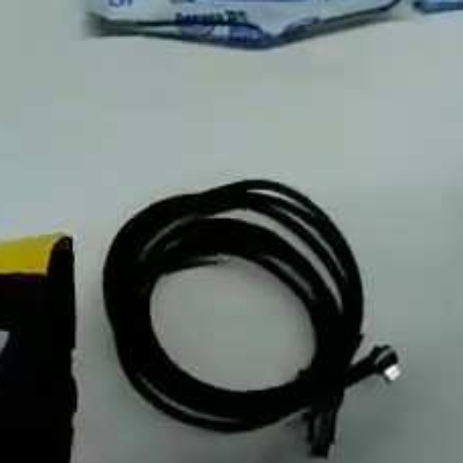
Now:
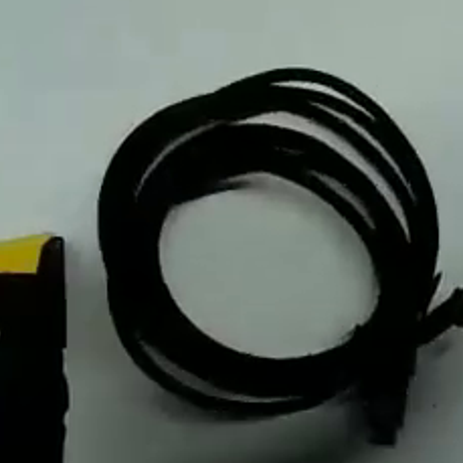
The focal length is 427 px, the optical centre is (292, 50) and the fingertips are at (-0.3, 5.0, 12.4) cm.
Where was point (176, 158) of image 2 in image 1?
[166, 241]
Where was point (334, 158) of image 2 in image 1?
[286, 247]
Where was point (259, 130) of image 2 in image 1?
[230, 223]
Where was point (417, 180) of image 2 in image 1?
[348, 264]
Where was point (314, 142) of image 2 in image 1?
[271, 234]
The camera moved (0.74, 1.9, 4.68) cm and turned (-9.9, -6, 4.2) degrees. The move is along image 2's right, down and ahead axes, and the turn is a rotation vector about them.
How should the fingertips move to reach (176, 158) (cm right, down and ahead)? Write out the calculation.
Match in image 1: (166, 241)
Lens distortion: too large to triangulate
Depth by eye ≈ 12.9 cm
Right of the camera ≈ -3.7 cm
Down from the camera ≈ 3.4 cm
From the fingertips = (right, down, depth) − fingertips = (-3.7, 3.4, 12.9) − (-0.3, 5.0, 12.4) = (-3.4, -1.6, 0.5) cm
Would the fingertips close on that exact spot? maybe
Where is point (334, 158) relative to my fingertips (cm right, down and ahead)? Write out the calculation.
Match in image 1: (286, 247)
Lens distortion: too large to triangulate
Depth by eye ≈ 13.9 cm
Right of the camera = (x − centre x) × depth ÷ focal length = (334 − 292) × 13.9 ÷ 427 = 1.4 cm
Down from the camera = (y − centre y) × depth ÷ focal length = (158 − 50) × 13.9 ÷ 427 = 3.5 cm
From the fingertips = (right, down, depth) − fingertips = (1.4, 3.5, 13.9) − (-0.3, 5.0, 12.4) = (1.7, -1.5, 1.5) cm
Would the fingertips close on that exact spot? maybe
